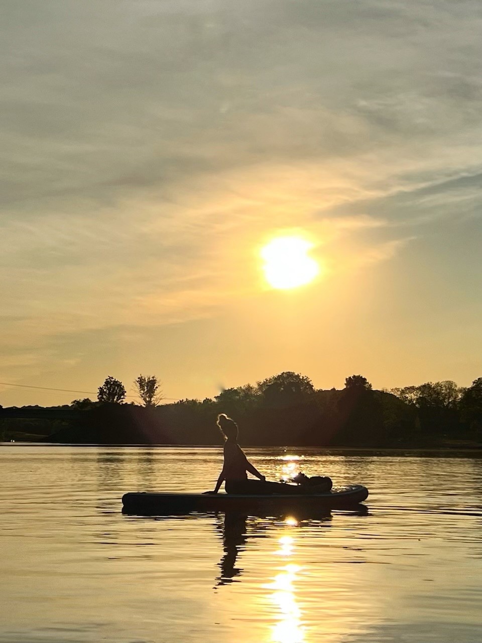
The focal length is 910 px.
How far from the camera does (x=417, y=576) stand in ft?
50.5

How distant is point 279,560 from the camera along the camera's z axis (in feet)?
56.0

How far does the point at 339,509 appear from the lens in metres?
29.6

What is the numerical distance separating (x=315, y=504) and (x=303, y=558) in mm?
10386

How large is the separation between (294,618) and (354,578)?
3671mm

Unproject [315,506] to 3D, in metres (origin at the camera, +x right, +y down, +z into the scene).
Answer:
(2.27, 5.63, 27.70)

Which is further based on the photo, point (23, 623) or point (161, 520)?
point (161, 520)

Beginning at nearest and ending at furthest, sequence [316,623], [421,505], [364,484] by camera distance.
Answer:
[316,623] < [421,505] < [364,484]

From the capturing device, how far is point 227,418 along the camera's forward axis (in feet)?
86.0

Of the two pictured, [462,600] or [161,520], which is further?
[161,520]

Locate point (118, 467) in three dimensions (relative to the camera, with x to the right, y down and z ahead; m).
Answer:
(-9.29, 11.03, 68.81)

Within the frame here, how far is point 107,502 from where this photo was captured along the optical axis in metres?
32.7

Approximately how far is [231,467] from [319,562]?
10228mm

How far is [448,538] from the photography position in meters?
21.4

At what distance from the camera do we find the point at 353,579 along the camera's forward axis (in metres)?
14.8

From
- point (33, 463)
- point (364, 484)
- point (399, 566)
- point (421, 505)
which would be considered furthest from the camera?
point (33, 463)

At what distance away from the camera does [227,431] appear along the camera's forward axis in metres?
25.9

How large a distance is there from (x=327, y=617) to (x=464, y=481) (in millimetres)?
38291

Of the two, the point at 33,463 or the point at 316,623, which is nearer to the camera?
the point at 316,623

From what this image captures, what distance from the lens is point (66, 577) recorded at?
1512 centimetres

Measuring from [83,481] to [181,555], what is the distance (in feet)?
98.7

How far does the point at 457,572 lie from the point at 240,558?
13.3ft

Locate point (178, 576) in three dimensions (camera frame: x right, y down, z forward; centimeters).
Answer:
(-103, 421, 1505)
